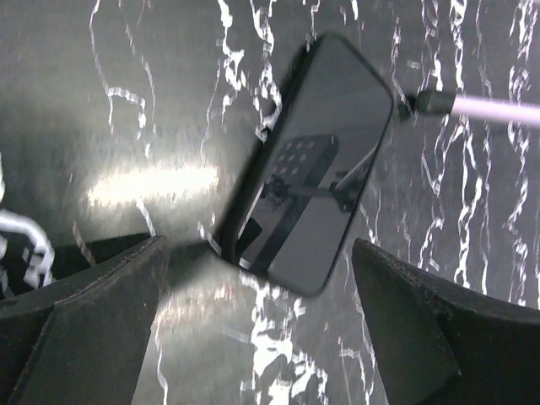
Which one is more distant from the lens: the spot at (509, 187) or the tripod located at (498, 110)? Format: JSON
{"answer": "spot at (509, 187)"}

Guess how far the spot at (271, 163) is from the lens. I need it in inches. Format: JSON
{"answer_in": 7}

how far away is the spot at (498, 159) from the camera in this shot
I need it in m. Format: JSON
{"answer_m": 0.33}

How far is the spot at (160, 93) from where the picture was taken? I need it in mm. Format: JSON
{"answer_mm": 150}

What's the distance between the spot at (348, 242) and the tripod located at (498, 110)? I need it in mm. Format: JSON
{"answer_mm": 137}

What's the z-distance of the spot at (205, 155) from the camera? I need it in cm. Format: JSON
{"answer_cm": 16}

